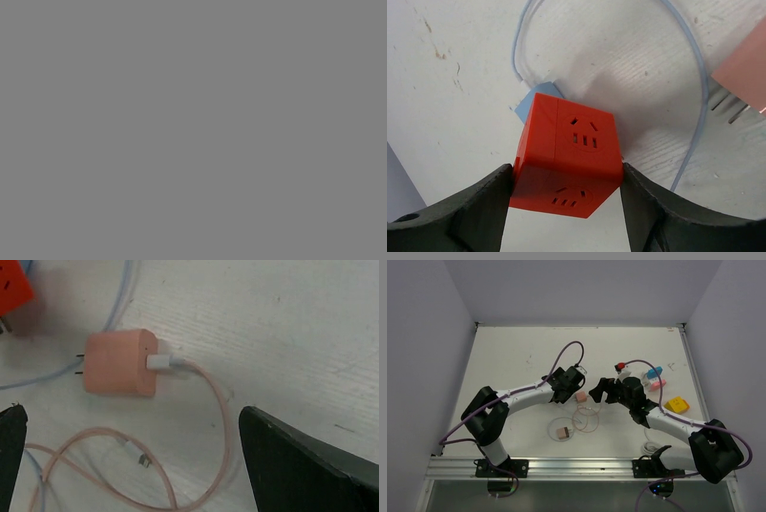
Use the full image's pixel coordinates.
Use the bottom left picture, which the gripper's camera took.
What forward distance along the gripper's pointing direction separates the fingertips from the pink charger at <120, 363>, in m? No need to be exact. 0.07
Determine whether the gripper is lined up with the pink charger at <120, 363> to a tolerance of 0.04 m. No
